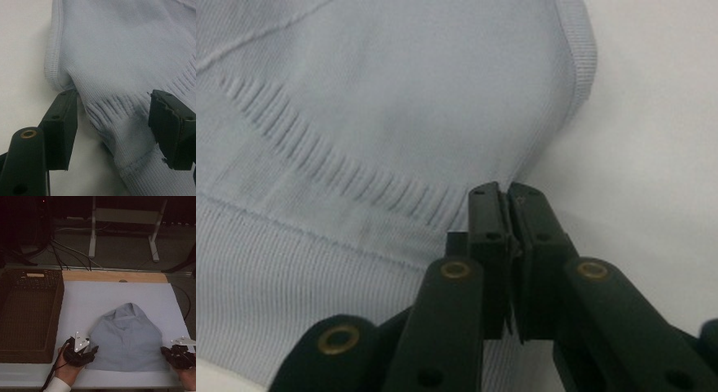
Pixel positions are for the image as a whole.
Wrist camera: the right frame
1. Please compare pixel [289, 42] and pixel [568, 82] and say which is nearer to the camera.
Between pixel [568, 82] and pixel [289, 42], the nearer to the camera turns out to be pixel [568, 82].
2. Camera distance of pixel [247, 82] in centimetres?
Pixel [247, 82] is at a depth of 17.8 cm.
3. If I'm looking through this camera, how far away is the garment @ [325, 123] in centimetres?
The garment @ [325, 123] is at a depth of 16.9 cm.
